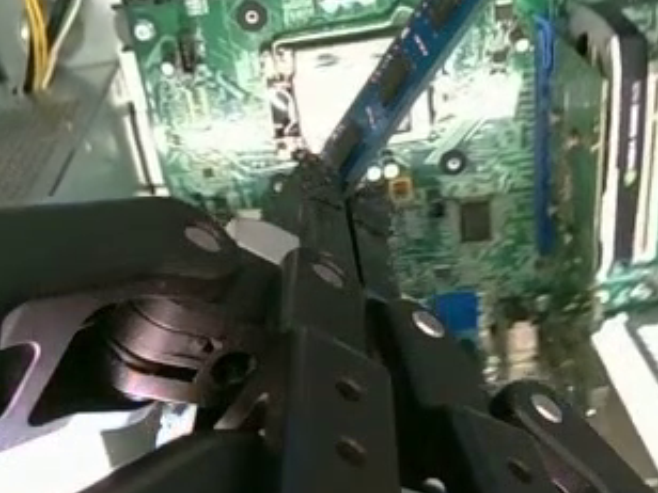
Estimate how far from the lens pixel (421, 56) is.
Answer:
16.5 cm
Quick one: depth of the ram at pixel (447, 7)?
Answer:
16.4 cm
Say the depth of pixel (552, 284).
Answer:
37.7 cm
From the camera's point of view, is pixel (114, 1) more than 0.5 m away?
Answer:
no
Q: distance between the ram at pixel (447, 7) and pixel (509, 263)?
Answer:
24.6 cm
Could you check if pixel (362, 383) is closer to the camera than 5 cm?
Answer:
no
